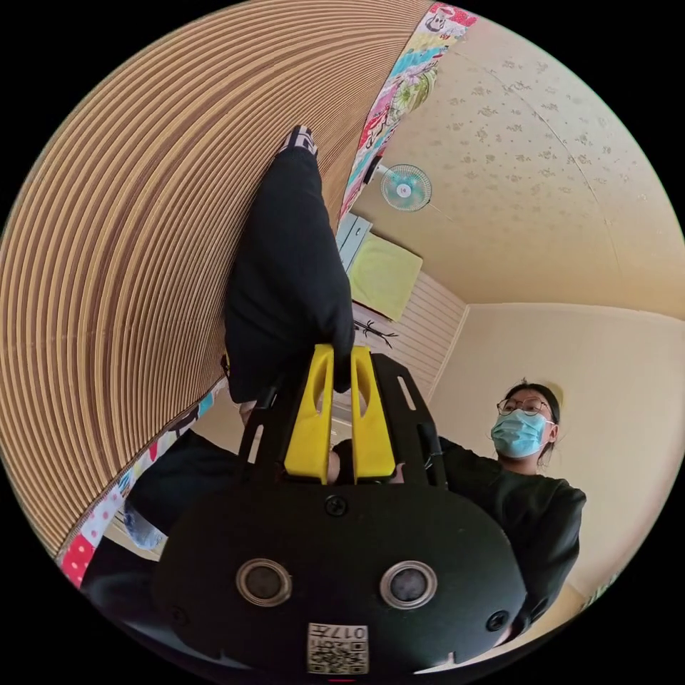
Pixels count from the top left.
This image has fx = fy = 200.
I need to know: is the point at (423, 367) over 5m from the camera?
No.
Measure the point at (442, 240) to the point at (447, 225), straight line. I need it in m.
0.30
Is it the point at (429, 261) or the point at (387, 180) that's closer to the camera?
point at (387, 180)
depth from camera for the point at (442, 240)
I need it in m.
1.99
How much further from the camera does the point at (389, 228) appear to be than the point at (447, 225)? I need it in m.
0.57
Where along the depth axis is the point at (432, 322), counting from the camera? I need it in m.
3.23
